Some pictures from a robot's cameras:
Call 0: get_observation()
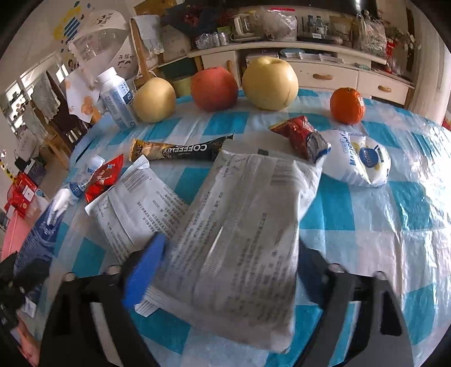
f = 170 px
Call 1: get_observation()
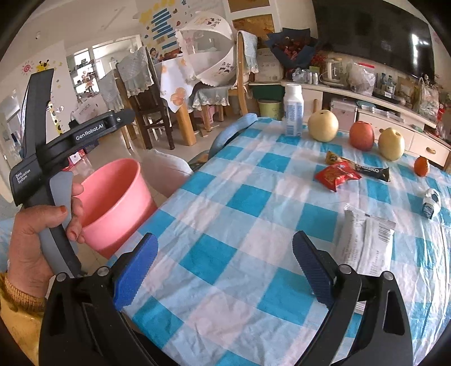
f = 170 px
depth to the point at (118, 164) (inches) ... 13.7
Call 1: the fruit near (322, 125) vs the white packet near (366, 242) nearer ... white packet
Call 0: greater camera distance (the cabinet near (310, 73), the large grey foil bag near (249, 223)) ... cabinet
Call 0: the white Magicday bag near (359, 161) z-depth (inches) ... 4.6
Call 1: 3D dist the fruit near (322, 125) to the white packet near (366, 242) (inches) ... 11.4
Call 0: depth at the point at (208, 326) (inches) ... 2.8
